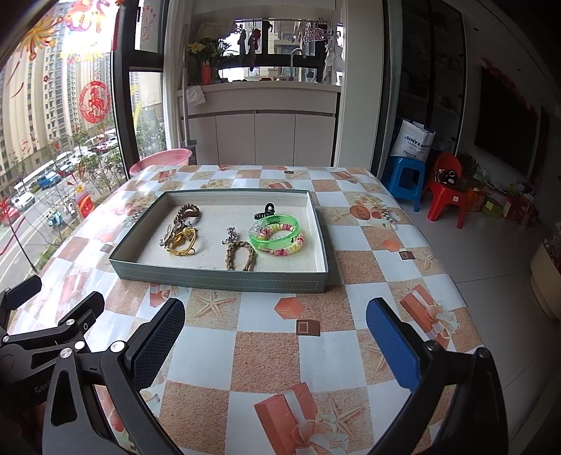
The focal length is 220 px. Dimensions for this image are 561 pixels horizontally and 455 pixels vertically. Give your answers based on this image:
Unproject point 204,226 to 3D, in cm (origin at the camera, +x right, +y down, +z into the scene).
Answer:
(-11.8, -2.2, 35.1)

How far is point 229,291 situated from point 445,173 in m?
2.018

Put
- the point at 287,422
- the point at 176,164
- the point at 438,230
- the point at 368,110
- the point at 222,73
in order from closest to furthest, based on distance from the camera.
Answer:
the point at 287,422 < the point at 176,164 < the point at 368,110 < the point at 438,230 < the point at 222,73

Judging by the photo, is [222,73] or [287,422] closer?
[287,422]

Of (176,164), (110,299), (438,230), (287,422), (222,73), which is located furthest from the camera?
(222,73)

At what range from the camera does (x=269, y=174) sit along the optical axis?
544 millimetres

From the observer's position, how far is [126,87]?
0.791 m

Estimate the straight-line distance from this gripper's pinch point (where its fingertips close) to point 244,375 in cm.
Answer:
10.4

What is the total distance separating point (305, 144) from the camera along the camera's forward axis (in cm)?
146.5

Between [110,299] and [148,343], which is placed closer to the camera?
[148,343]

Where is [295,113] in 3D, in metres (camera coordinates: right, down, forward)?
(0.142, -0.877, 1.325)

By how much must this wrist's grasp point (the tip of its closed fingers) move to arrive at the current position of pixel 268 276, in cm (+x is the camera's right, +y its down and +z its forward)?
(-0.8, 0.4, 10.3)

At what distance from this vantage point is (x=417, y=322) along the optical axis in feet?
0.674

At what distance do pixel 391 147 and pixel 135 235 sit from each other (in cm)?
170.3

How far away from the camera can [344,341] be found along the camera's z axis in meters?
0.199

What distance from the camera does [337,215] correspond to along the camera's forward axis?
394 mm

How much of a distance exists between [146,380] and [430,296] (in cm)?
31.6

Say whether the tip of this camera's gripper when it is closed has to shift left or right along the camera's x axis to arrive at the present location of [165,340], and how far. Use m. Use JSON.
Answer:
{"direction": "left", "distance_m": 0.052}

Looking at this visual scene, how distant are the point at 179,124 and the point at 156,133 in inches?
7.66

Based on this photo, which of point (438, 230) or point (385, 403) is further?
point (438, 230)

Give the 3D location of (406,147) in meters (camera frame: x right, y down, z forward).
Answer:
(0.990, -0.690, 1.288)

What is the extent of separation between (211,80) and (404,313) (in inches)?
69.47

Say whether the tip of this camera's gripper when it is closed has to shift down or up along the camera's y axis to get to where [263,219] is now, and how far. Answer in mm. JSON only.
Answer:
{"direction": "up", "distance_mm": 67}

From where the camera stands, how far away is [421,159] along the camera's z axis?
1.324 m

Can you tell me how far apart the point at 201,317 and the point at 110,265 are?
194 mm

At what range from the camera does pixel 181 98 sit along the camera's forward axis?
1229 millimetres

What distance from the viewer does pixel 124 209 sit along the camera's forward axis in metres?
0.393
